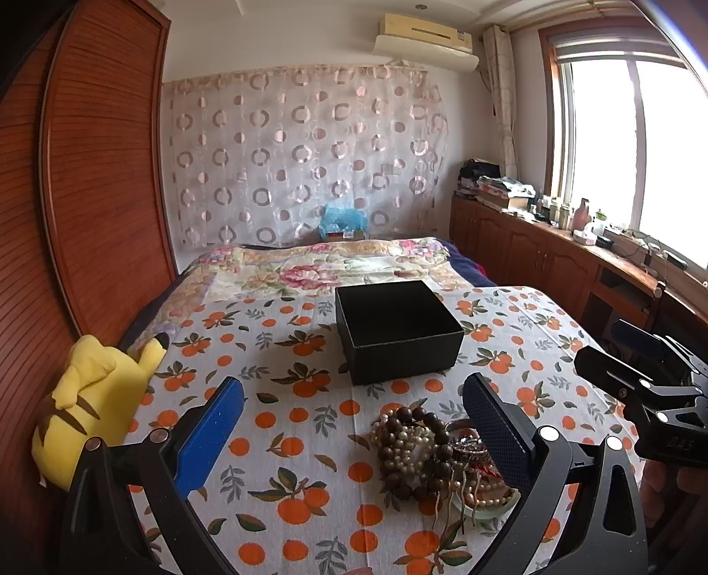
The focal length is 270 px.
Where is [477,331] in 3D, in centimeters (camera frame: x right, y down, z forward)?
(18.3, 4.5, 37.2)

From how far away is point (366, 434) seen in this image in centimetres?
23.6

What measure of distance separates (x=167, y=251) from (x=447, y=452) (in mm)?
1404

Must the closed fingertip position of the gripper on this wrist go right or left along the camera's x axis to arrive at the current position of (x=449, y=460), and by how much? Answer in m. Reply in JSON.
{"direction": "right", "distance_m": 0.078}

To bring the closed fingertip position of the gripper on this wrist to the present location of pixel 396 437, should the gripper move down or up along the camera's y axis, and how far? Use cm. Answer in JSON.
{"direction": "down", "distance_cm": 8.6}

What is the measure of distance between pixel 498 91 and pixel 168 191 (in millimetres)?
2817

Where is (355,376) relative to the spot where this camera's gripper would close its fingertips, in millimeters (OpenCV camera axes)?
(2, 45, 151)

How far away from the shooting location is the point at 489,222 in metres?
1.763

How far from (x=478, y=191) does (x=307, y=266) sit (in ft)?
4.975

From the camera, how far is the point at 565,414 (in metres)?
0.227

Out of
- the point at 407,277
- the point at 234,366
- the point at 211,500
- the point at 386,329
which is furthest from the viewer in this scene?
the point at 407,277

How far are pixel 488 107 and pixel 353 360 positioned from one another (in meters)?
2.668

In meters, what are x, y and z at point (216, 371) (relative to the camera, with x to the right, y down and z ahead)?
(-0.170, 0.087, 0.299)

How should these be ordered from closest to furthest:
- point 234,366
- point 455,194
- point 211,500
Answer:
point 211,500 → point 234,366 → point 455,194

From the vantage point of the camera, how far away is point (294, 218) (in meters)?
2.077

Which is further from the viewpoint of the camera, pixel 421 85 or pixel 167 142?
pixel 421 85

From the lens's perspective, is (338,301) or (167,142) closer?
(338,301)

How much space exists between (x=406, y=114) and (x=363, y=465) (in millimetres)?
2305

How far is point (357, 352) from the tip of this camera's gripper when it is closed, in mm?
133

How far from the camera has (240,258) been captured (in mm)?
1340

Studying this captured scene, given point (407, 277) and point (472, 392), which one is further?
point (407, 277)

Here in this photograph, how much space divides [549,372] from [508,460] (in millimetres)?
314

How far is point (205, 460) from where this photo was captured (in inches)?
2.73

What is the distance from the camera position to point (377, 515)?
0.166m

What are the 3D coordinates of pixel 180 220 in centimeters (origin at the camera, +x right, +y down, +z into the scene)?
(-143.3, -67.1, 184.9)

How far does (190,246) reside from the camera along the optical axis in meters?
1.974

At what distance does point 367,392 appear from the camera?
28.3 cm
